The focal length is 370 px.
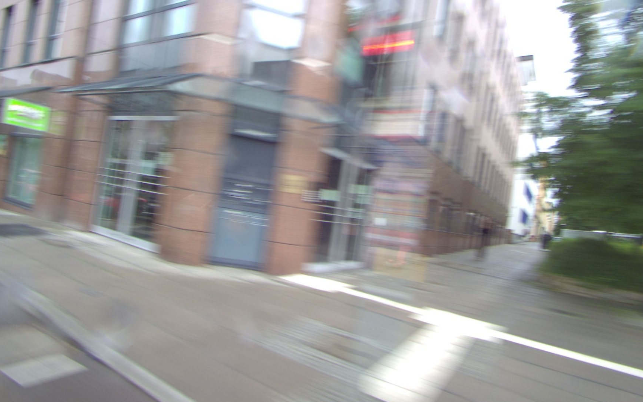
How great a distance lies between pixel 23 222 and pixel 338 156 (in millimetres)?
7625

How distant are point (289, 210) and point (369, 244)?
330 cm

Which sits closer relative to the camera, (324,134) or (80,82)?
(324,134)

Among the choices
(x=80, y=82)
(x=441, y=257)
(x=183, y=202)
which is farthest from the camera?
(x=441, y=257)

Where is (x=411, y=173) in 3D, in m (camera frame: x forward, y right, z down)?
(2.61, 0.64, -0.19)

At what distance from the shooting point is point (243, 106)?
6.02 m

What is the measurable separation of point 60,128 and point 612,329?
12.4 meters

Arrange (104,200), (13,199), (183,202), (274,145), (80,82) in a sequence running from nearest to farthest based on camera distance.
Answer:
1. (183,202)
2. (274,145)
3. (104,200)
4. (80,82)
5. (13,199)

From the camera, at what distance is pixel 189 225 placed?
250 inches

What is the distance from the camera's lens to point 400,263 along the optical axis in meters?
2.60

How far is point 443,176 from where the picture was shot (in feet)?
46.2

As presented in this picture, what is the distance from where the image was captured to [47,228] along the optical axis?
819 cm

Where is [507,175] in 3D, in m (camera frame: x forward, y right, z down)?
(29.09, 14.89, -1.96)

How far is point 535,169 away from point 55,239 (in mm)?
12806

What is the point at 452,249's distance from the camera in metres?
16.8

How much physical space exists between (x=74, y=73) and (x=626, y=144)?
45.3 feet

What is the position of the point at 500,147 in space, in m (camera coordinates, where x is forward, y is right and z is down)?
(24.28, 11.89, -3.43)

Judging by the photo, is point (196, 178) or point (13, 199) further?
point (13, 199)

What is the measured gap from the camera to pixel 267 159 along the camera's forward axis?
6.78 metres

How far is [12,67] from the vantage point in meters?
11.4

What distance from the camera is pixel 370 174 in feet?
31.3

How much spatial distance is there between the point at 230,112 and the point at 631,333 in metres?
7.78

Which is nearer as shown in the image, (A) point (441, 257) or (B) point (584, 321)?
(B) point (584, 321)
